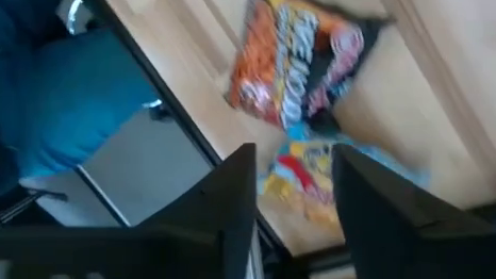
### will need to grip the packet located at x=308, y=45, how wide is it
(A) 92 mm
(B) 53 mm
(A) 92 mm

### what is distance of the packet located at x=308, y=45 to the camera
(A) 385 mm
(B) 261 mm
(B) 261 mm

